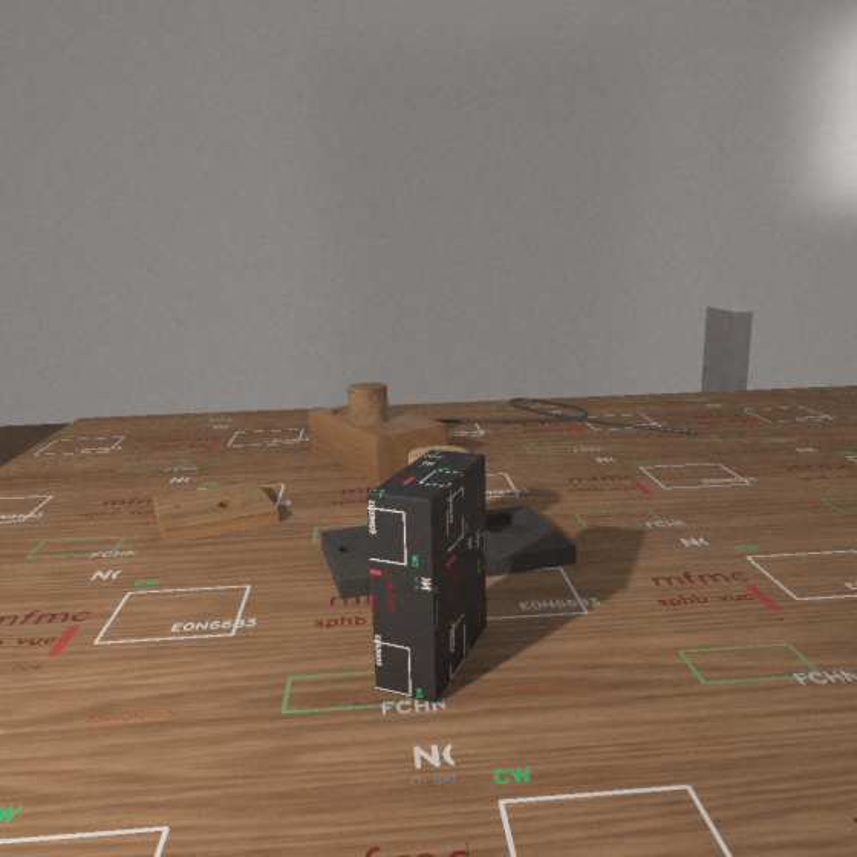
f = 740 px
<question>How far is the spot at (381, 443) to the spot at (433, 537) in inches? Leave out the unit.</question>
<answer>11</answer>
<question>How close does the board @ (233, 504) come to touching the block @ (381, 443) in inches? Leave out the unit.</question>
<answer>3</answer>
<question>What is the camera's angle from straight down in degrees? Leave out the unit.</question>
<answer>76</answer>
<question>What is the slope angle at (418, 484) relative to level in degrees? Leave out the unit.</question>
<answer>0</answer>
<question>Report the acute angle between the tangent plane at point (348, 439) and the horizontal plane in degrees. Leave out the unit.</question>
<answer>90</answer>
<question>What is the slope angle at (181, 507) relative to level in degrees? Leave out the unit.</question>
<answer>0</answer>
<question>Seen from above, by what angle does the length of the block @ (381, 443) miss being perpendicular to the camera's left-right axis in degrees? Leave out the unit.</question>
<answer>35</answer>
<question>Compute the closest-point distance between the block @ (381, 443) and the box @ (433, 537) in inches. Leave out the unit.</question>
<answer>8</answer>
